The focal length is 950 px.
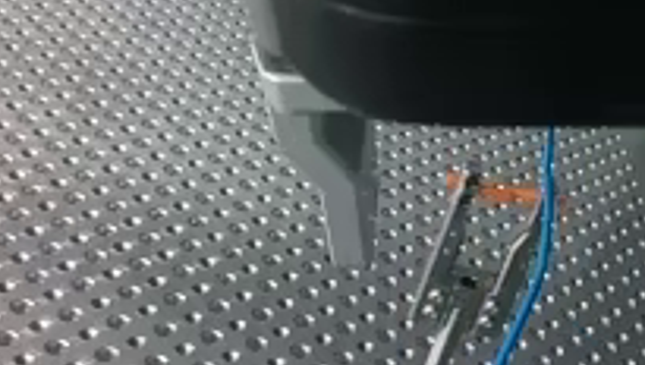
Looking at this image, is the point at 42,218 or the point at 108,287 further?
the point at 42,218

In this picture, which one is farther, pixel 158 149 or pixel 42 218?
pixel 158 149

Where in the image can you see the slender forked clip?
(476,250)

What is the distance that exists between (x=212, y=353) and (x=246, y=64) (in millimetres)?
267

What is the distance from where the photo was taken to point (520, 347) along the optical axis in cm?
47.6

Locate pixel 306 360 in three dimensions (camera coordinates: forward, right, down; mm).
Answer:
(440, -7, 81)

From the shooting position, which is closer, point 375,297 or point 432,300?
point 432,300

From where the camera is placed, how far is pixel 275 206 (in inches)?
20.86

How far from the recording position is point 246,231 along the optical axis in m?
0.506

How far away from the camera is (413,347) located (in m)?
0.458

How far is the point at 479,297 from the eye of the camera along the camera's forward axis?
1.021 feet

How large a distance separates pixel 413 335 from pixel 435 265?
170 millimetres

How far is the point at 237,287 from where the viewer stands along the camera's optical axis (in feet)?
1.543

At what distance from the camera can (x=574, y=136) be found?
0.665 meters

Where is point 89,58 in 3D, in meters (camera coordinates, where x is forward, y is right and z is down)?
(0.615, -0.140, -0.076)

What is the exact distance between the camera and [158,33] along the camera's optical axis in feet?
2.159

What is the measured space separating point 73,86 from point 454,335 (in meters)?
0.341

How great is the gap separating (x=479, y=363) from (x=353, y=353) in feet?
0.207
